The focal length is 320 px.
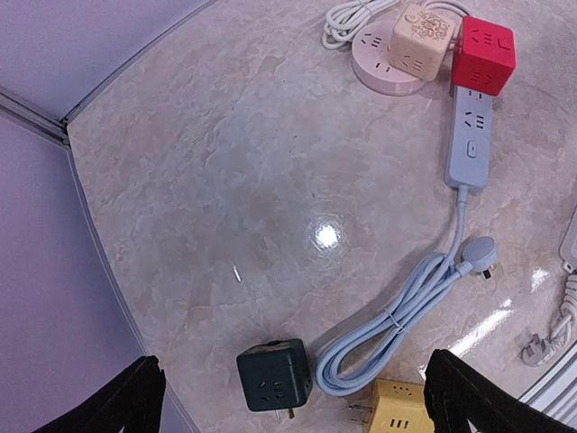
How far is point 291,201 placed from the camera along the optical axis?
344mm

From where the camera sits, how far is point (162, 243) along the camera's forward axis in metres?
0.37

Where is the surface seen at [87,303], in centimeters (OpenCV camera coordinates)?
(-26.8, 11.4, 35.3)

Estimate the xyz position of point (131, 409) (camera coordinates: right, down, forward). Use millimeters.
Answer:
(-45, 55, 72)

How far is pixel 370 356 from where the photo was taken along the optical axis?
26.8 cm

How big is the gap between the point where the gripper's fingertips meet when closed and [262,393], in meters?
0.20

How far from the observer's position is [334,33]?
0.34 meters

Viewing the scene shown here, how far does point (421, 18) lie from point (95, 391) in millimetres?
533

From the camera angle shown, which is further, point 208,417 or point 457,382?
point 208,417

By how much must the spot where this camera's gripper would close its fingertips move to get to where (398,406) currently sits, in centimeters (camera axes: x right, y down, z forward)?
(9.1, 11.1, 13.4)

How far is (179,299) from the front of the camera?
349 millimetres

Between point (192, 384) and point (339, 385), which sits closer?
point (339, 385)

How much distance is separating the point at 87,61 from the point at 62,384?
483 mm

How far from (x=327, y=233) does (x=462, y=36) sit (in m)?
0.25

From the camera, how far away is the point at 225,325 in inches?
13.09

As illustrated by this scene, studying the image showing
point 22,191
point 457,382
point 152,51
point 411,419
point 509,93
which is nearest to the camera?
point 457,382

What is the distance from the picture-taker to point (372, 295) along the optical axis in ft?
1.01

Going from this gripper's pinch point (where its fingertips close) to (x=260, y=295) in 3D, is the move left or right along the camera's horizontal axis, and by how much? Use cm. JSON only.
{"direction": "left", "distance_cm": 3.3}

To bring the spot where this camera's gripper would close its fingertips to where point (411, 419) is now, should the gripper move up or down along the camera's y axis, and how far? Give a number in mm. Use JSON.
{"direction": "down", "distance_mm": 123}

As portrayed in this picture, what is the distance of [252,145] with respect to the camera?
0.37 metres

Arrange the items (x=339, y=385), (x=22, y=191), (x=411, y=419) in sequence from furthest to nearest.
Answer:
(x=22, y=191) > (x=339, y=385) > (x=411, y=419)

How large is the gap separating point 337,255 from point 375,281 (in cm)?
4.7

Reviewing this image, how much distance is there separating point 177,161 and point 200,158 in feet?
0.11

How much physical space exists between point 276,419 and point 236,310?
0.13 metres

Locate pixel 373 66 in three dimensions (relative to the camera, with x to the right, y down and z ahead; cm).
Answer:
(9.5, -17.1, 32.6)

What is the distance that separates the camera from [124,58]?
0.46m

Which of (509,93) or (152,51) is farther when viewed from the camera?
(152,51)
